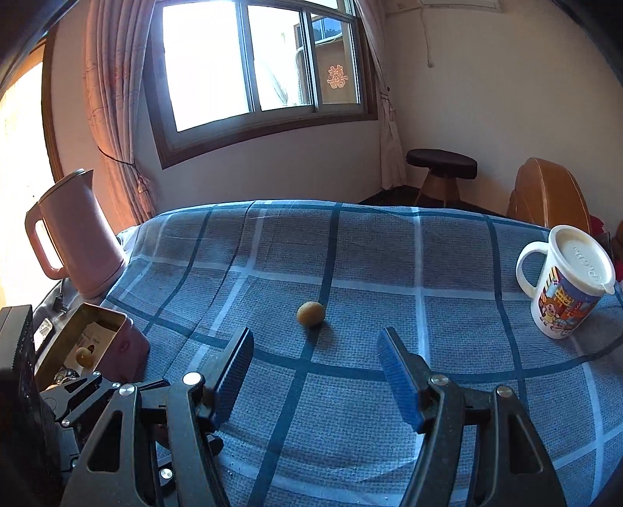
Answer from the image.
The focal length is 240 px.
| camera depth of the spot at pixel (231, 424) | 0.15 metres |
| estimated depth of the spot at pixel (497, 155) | 1.46 metres |
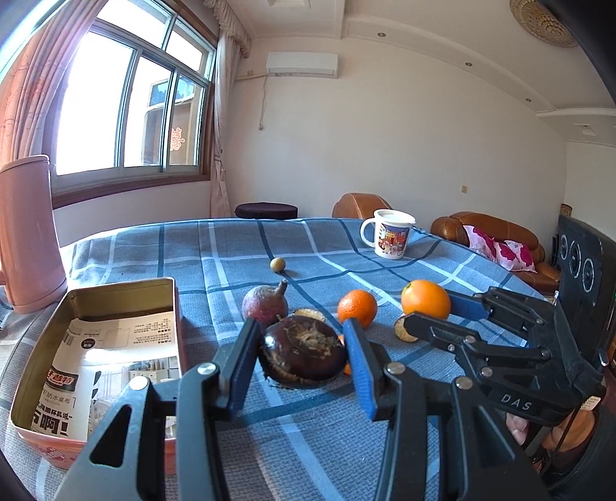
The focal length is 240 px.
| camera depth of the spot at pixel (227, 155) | 2.41 metres |
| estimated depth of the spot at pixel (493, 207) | 2.33 metres |
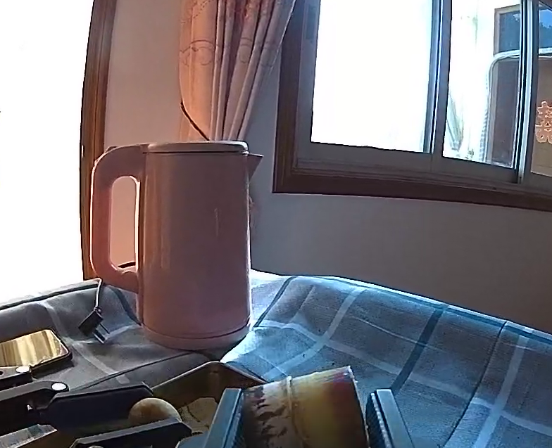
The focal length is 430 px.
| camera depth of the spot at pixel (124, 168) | 0.46 metres |
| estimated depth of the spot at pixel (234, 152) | 0.47 metres |
